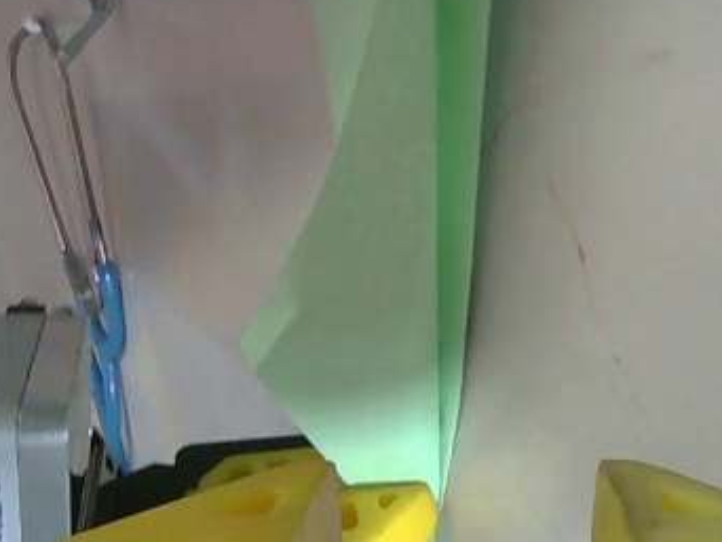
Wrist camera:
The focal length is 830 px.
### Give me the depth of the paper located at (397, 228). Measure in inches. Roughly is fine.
7 inches.

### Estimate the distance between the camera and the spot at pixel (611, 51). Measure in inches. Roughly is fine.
6 inches.

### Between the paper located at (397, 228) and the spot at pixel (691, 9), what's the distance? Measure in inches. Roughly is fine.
3 inches.

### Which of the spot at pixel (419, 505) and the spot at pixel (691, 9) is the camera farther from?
The spot at pixel (419, 505).

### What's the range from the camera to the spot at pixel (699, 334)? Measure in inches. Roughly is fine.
6 inches.

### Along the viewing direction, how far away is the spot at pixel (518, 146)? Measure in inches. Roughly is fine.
7 inches.

